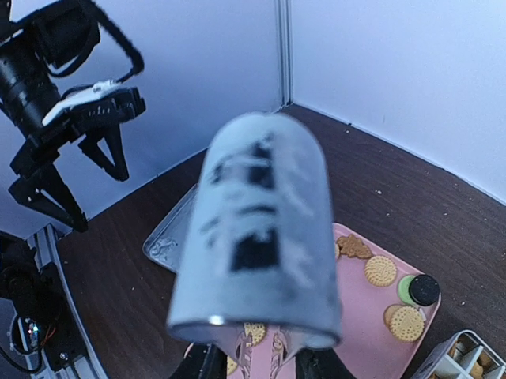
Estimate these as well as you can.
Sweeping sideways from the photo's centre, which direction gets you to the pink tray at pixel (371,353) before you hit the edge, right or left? Right
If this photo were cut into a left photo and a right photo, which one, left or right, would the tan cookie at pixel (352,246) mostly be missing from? Left
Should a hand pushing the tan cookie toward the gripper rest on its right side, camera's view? Yes
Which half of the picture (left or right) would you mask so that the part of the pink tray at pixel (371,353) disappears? Right
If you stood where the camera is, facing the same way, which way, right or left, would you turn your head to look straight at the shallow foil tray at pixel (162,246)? Left
